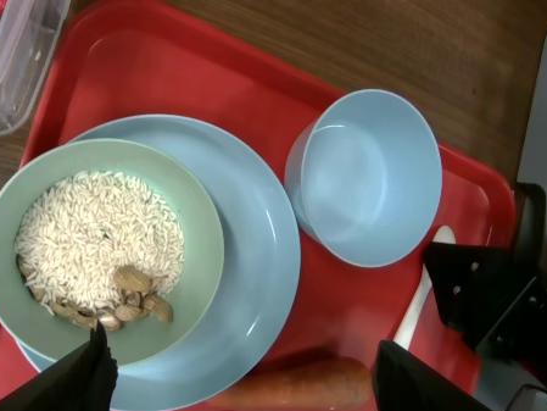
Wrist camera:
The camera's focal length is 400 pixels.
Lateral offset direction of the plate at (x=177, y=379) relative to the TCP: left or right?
Left.
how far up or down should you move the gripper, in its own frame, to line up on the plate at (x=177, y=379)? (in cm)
Down 13.9 cm.
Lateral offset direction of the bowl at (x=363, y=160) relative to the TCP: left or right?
Right.
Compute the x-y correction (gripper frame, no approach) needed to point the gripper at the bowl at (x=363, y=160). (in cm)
Right 9.5 cm, then down 2.3 cm.
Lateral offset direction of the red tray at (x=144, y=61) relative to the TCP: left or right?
Left.
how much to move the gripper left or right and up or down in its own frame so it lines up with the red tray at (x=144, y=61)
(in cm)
Left 6.3 cm, then up 5.3 cm.
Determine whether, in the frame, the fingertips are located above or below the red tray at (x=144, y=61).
Below.
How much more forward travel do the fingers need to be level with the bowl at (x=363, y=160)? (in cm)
23.4 cm.
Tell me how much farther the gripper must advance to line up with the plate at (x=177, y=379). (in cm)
11.9 cm.
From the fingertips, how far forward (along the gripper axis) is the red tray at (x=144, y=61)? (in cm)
19.7 cm.
